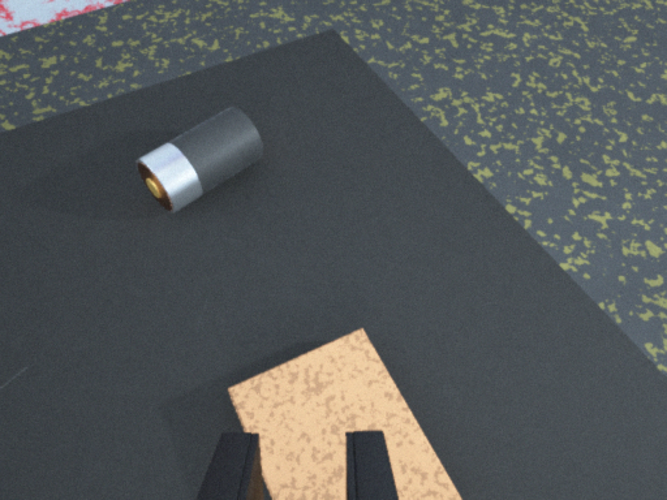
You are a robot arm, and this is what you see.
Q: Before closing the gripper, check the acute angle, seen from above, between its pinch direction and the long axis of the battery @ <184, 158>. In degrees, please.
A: approx. 44°
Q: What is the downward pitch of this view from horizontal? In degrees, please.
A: approx. 56°
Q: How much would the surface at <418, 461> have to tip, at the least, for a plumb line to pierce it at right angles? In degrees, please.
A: approx. 0°
